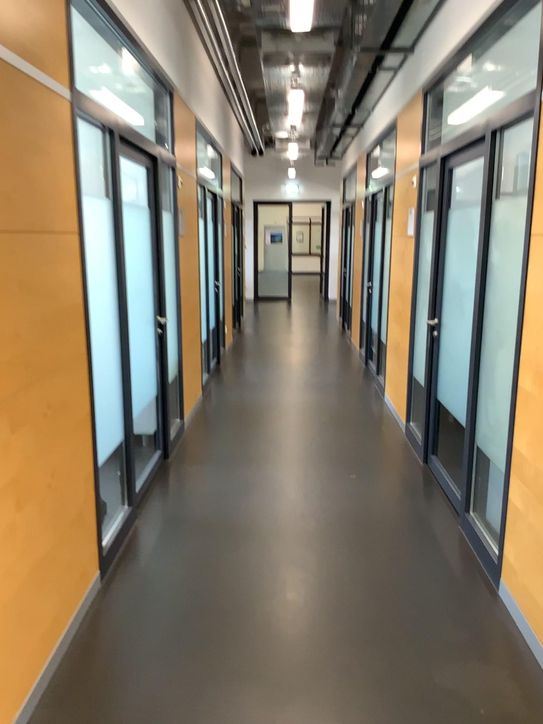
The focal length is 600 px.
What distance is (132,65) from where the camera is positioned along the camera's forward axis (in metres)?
3.38

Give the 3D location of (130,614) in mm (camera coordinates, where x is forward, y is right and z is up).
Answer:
(2521, -589, -1090)

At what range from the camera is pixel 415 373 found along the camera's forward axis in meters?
4.63

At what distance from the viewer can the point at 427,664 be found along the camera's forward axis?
223cm

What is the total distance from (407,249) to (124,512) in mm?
2912

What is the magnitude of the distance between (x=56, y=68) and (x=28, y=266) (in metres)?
0.80

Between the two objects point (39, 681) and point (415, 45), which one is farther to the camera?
point (415, 45)

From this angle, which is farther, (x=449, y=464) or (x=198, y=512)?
(x=449, y=464)

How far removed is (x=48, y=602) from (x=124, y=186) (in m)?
2.16

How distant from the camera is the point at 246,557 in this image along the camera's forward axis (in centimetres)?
297

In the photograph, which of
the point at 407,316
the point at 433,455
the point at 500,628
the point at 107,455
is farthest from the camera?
the point at 407,316

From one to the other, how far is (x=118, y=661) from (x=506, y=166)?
2708 mm

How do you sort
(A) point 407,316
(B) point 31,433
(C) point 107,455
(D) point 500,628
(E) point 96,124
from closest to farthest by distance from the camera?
(B) point 31,433
(D) point 500,628
(E) point 96,124
(C) point 107,455
(A) point 407,316

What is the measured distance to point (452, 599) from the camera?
8.58 ft

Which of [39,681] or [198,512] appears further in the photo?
[198,512]

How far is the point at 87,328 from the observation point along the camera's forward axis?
2590 millimetres

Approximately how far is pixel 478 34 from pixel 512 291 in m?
1.39

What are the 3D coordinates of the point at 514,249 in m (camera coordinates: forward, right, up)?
(2.72, 1.11, 0.48)

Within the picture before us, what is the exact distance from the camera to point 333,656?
227 centimetres

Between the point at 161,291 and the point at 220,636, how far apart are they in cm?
244

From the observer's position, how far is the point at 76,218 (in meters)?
2.40

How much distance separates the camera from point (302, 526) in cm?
329

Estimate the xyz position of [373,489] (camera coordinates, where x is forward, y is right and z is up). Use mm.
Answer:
(3760, 645, -847)
